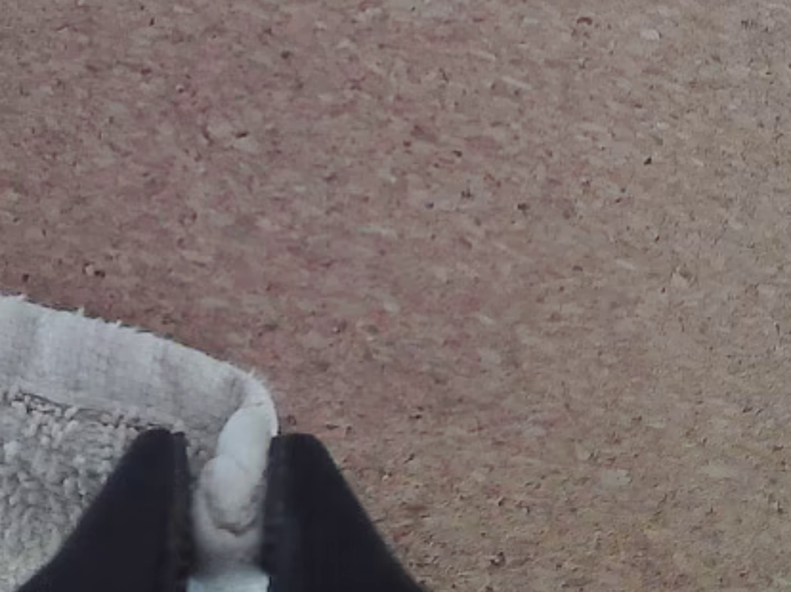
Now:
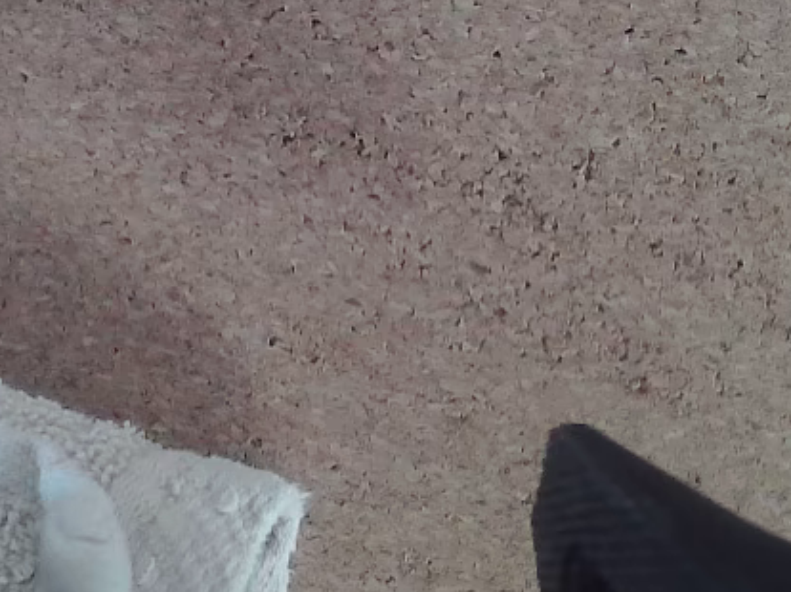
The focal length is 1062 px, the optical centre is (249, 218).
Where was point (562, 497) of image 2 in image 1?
on the gripper
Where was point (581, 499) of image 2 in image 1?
on the gripper
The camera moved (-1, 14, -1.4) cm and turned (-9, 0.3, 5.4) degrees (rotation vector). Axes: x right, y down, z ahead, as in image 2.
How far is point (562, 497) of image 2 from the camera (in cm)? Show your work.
Same point in image 1: it moves with the camera, so can't triangulate
Depth ~ 9.1 cm
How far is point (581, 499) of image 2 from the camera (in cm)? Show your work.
Same point in image 1: it moves with the camera, so can't triangulate
Depth ~ 8.5 cm
